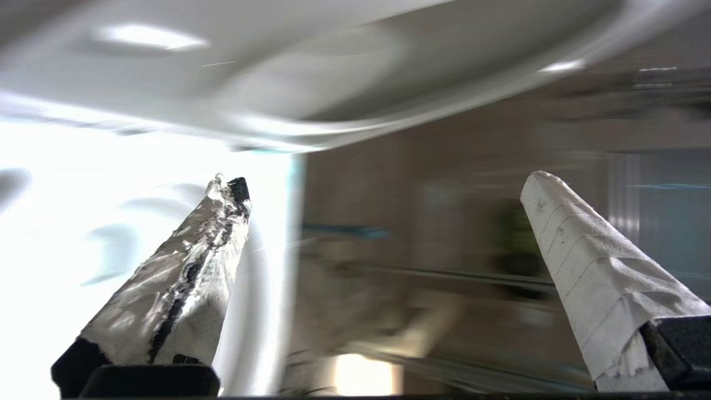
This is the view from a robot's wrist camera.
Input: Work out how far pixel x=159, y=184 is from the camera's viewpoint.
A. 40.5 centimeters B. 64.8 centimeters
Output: A
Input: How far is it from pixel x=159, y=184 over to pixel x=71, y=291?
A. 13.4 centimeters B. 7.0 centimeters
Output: A
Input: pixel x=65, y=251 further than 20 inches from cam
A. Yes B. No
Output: B
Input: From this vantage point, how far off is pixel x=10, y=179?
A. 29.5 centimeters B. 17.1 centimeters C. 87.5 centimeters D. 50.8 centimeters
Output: A
